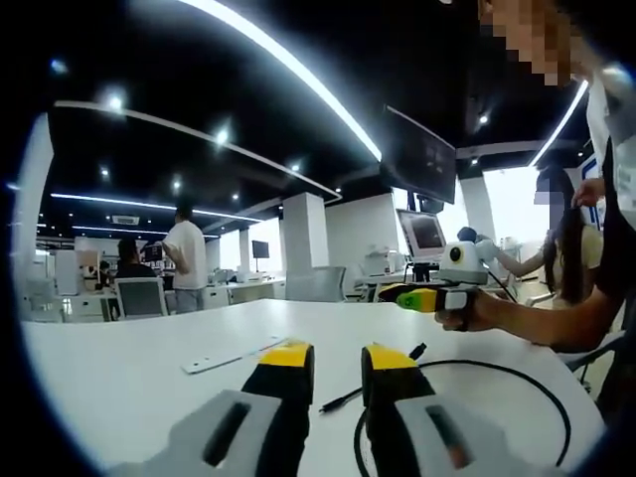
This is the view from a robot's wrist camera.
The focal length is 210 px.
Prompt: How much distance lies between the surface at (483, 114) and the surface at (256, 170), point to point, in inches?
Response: Roughly 155.2 inches in a straight line.

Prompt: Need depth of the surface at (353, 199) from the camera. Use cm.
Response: Roughly 521.3 centimeters.

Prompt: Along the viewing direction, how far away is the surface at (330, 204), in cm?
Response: It's roughly 545.0 centimeters from the lens.

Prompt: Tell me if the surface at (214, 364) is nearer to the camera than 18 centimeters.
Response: no

